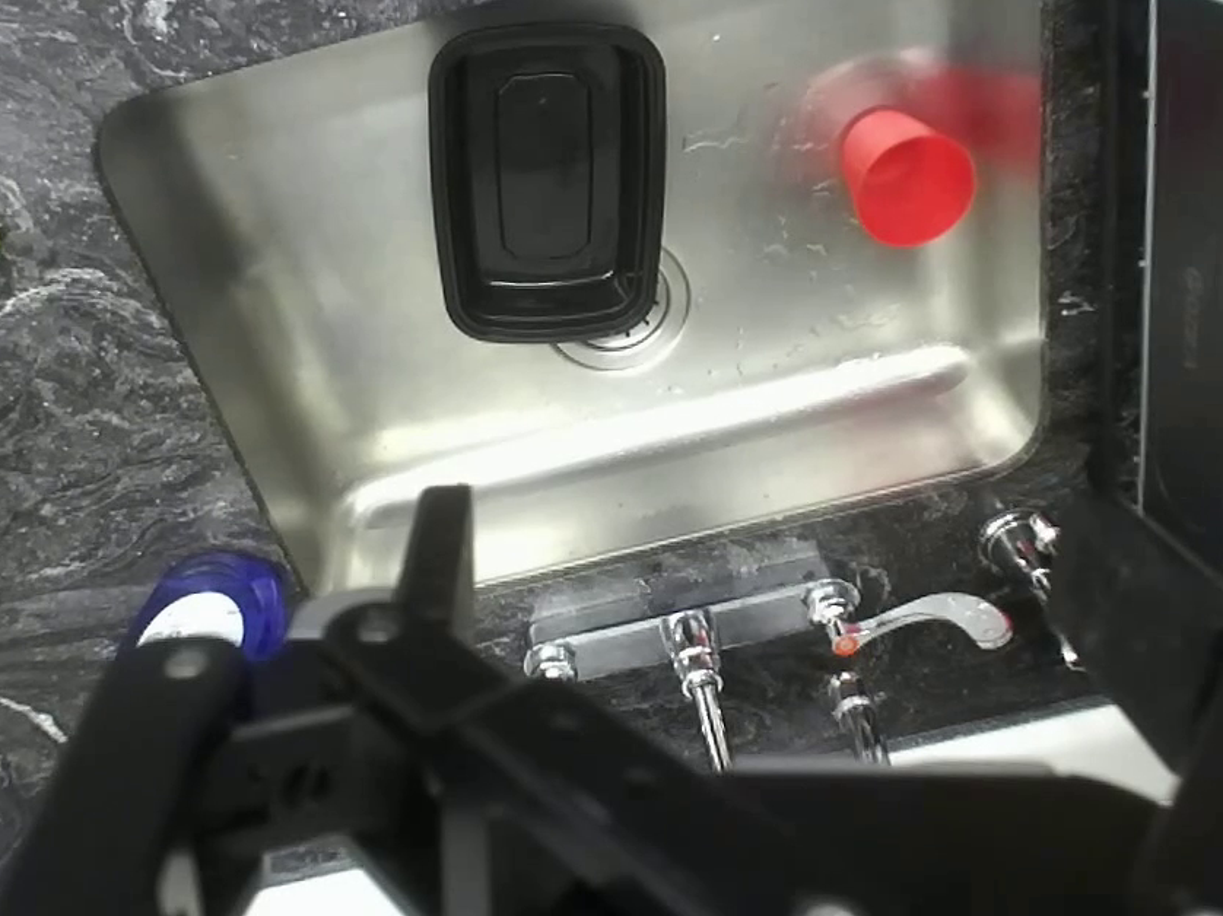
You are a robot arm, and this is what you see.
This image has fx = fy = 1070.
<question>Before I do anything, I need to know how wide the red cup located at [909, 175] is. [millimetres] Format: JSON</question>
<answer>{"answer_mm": 77}</answer>
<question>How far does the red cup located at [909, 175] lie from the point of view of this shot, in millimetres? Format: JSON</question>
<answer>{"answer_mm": 675}</answer>
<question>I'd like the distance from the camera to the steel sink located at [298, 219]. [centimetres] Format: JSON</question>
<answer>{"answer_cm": 76}</answer>
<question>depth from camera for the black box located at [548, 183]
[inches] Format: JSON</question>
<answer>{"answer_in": 30}</answer>
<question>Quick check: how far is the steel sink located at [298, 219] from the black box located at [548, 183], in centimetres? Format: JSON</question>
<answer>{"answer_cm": 18}</answer>
